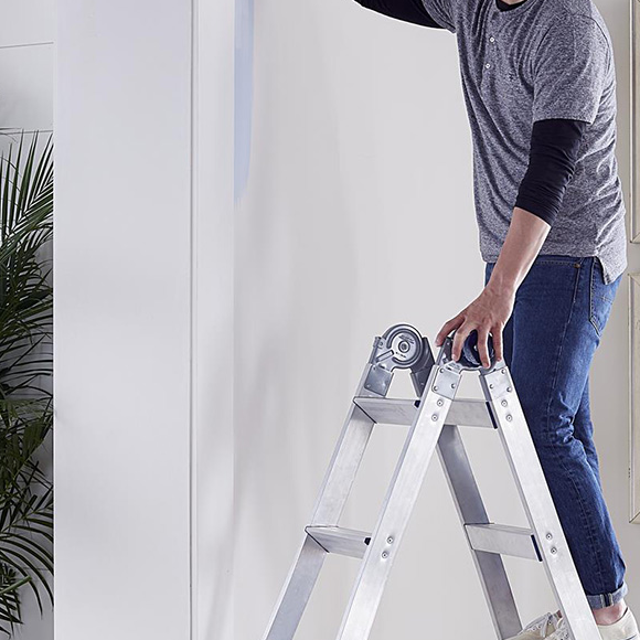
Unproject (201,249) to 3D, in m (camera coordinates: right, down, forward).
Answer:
(-0.20, -0.12, 2.49)

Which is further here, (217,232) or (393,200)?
(393,200)

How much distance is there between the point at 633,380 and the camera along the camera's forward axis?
3436mm

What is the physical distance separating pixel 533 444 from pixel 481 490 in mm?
690

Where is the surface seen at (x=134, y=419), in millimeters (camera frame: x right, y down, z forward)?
(-310, 167, 2518)

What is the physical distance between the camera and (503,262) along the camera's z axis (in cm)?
240

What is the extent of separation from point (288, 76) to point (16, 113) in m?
0.93

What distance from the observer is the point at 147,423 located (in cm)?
251

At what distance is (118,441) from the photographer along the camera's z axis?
2531 millimetres

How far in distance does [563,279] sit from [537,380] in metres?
0.18

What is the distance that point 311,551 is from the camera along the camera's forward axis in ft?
8.05

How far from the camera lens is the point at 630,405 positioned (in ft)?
11.3

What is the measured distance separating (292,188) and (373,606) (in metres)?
0.84

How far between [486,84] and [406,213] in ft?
1.42

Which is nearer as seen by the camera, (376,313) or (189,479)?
(189,479)

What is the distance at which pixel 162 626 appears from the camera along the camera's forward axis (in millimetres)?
2489

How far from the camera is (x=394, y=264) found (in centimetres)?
300

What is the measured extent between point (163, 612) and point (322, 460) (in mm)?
491

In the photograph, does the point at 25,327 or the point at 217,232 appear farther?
the point at 25,327

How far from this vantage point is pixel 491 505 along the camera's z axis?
10.6ft

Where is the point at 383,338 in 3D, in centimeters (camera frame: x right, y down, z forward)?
(10, 3, 249)
